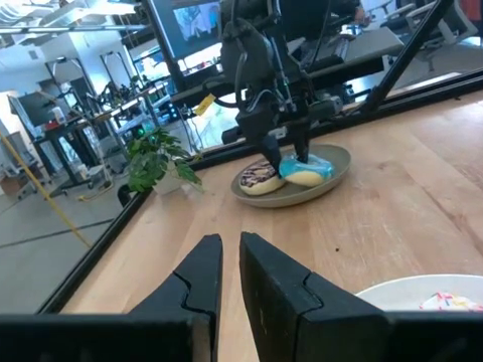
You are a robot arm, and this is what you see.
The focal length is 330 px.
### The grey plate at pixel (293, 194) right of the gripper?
Yes

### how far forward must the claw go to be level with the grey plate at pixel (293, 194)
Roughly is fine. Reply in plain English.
36 centimeters more.

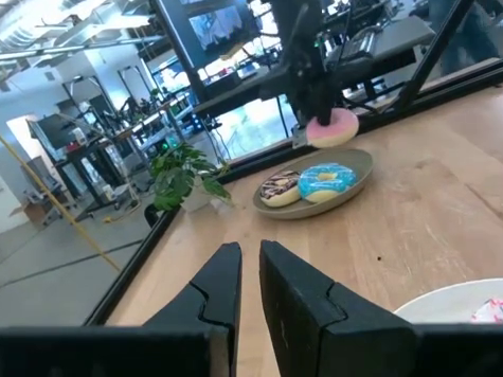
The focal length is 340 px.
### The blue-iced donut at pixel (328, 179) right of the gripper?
Yes

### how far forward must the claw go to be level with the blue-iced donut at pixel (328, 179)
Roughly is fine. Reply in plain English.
37 centimeters more.

